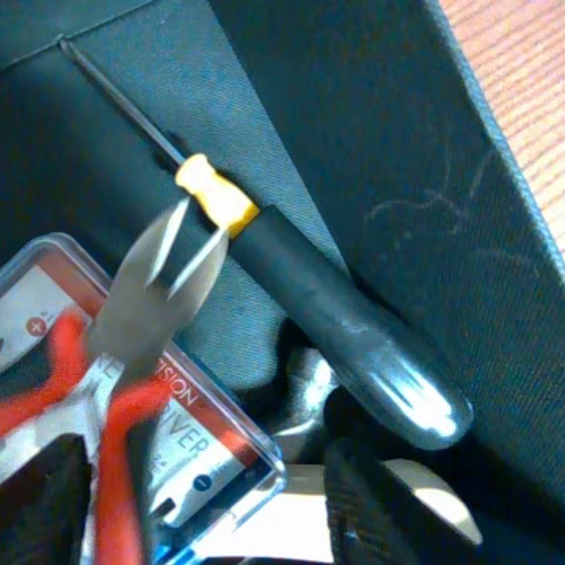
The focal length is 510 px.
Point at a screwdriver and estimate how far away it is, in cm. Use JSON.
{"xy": [386, 366], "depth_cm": 12.7}
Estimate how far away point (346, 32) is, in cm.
10.1
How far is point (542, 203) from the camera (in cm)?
17.9
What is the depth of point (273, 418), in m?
0.149
